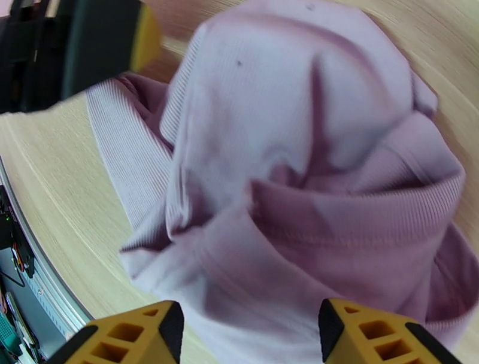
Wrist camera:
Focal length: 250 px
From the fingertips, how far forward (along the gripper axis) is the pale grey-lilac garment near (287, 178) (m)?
0.043 metres
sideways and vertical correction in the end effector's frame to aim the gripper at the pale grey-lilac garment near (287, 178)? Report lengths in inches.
0.6 inches right; 1.5 inches up
